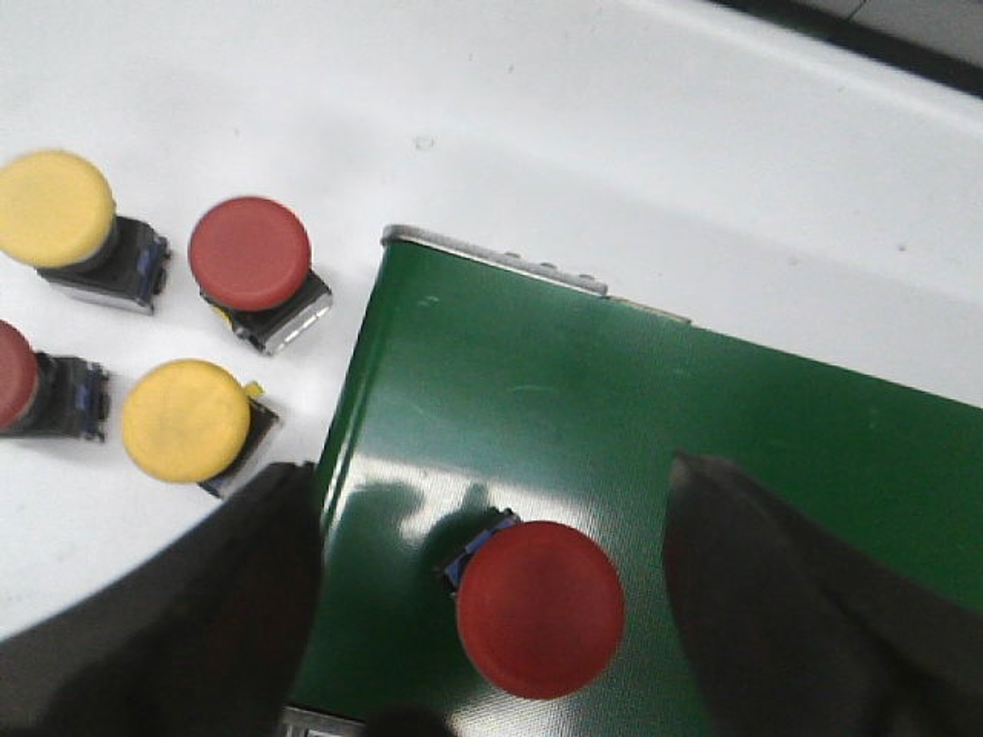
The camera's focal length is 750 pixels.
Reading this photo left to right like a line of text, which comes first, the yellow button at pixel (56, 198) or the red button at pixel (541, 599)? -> The yellow button
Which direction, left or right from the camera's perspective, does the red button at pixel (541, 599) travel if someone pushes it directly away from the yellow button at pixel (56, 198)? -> Right
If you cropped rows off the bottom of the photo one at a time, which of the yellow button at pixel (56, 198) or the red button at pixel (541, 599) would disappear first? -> The red button
